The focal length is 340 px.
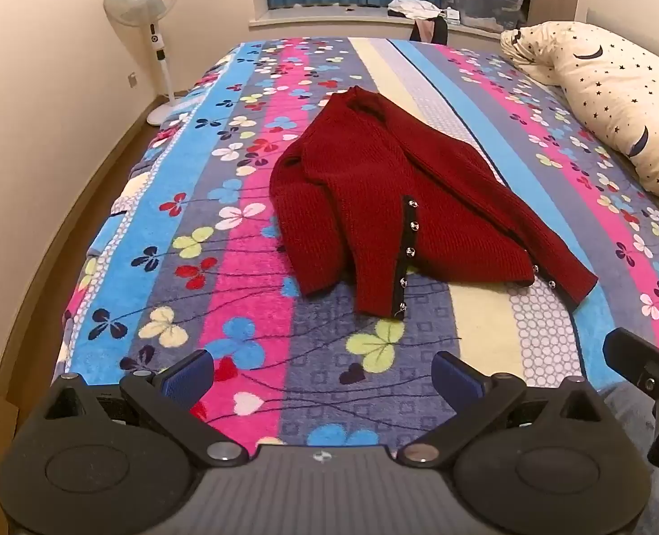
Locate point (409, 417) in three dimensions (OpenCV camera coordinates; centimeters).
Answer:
(9.1, 17.0, 34.7)

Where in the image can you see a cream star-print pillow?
(617, 103)

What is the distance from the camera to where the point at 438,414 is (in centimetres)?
34.7

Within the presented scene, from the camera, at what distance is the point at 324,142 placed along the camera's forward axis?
0.63 m

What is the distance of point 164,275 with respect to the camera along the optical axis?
462 millimetres

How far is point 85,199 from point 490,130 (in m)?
1.77

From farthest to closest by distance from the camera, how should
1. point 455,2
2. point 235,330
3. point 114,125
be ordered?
point 455,2 → point 114,125 → point 235,330

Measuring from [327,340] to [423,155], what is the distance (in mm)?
417

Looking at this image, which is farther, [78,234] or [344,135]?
[78,234]

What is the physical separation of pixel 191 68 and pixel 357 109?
1.76 metres

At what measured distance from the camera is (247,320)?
41.9cm

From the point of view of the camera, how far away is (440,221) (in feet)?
1.61

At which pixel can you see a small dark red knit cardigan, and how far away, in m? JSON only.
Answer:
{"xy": [379, 206], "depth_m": 0.451}

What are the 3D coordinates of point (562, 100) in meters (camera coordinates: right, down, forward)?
(1.022, -0.734, 1.065)

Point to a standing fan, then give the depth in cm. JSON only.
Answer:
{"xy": [142, 12], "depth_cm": 127.2}

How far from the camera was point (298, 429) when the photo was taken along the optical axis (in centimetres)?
34.0

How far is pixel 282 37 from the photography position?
1.80 meters

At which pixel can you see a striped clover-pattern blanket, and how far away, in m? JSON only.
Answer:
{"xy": [244, 251], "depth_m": 0.493}

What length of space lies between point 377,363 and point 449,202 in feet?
1.05

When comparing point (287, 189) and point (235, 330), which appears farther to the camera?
point (287, 189)

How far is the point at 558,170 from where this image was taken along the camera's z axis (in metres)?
0.69
